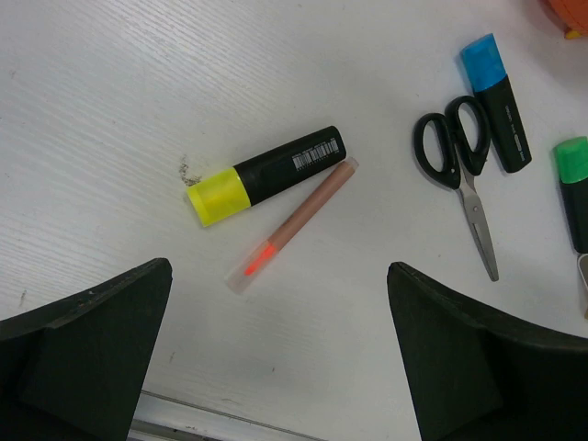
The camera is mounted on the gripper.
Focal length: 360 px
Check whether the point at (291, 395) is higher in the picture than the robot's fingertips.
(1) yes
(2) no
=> (2) no
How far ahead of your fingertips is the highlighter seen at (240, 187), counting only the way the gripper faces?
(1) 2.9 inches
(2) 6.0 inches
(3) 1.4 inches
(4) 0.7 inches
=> (1) 2.9 inches
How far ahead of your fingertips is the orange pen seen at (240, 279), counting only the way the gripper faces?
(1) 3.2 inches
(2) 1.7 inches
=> (2) 1.7 inches
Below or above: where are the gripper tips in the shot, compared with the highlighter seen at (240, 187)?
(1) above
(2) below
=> (2) below
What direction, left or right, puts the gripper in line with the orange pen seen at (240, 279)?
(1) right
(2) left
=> (2) left
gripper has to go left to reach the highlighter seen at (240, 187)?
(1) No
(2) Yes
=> (2) Yes
